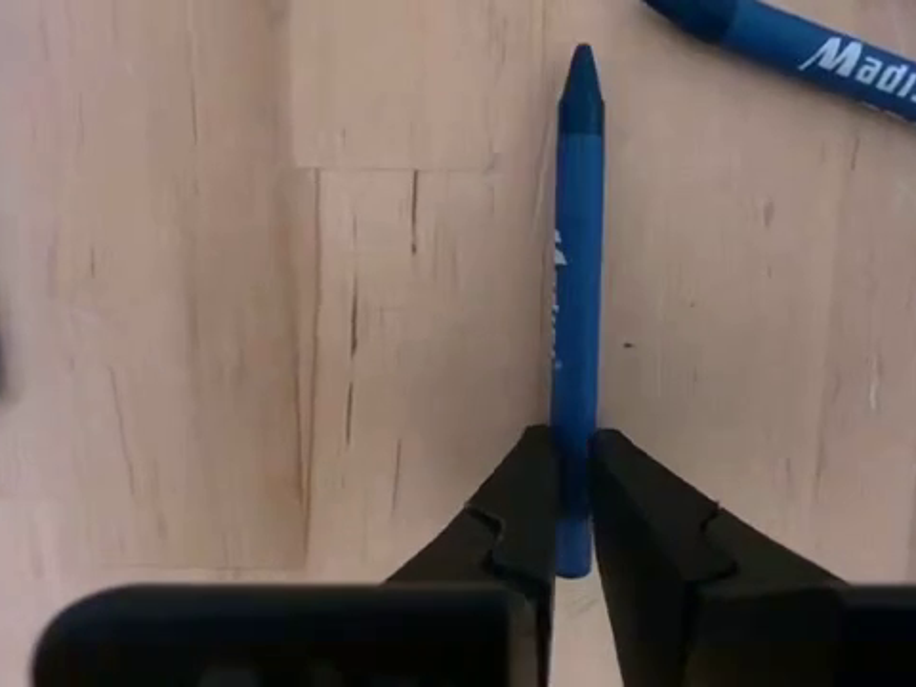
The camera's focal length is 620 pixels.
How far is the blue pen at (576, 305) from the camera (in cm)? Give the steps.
Physical size ≈ 8.5 cm
Endpoints: (568, 577), (584, 47)
Size in pixels = √((584 − 568)² + (577 − 47)²) = 530 px
Depth = focal length × physical size ÷ size in pixels = 620 × 8.5 ÷ 530 = 9.9 cm
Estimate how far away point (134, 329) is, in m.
0.101
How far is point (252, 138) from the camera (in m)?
0.097
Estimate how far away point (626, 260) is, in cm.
10.0
